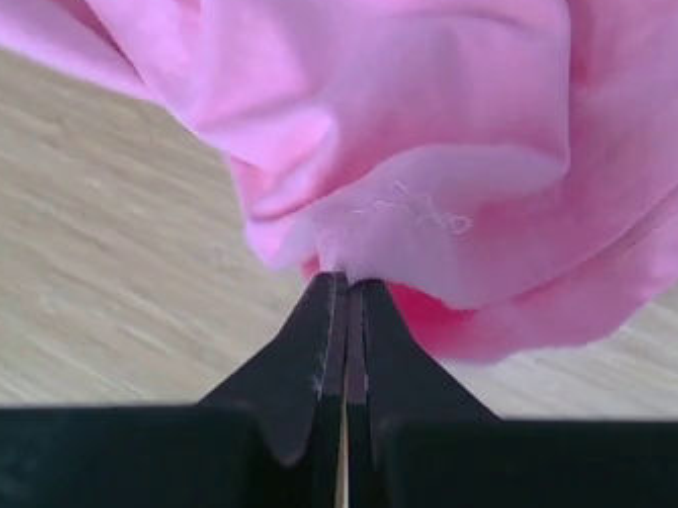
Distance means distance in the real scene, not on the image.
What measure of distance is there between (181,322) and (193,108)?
117 millimetres

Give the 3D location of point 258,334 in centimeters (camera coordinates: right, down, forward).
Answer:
(-3.6, 3.6, 35.8)

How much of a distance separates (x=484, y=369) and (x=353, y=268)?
7.13 inches

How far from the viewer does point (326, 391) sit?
3.52 inches

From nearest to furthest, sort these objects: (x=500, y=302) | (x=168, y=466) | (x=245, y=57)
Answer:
(x=168, y=466) → (x=500, y=302) → (x=245, y=57)

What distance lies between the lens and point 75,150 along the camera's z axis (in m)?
0.385

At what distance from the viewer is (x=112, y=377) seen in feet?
1.328

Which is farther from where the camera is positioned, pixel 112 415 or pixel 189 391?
pixel 189 391

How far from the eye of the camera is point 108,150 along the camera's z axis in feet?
1.231

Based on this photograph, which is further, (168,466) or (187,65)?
(187,65)

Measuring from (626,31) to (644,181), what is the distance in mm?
50

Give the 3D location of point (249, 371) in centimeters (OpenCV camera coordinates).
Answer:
(-1.1, 1.4, 9.7)

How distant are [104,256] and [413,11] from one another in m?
0.205

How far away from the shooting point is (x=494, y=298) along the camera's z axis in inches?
9.31

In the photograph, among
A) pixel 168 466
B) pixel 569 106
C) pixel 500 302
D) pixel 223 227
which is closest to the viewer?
pixel 168 466

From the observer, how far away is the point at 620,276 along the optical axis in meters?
0.260

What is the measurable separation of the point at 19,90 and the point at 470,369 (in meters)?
0.259

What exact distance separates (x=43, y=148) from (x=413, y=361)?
13.40 inches

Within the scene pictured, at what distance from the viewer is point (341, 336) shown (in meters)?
0.109

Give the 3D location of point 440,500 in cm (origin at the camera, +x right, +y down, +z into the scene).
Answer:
(0.4, 1.0, 3.4)

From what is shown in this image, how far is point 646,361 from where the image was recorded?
28.2cm

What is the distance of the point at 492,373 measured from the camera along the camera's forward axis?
0.310 meters
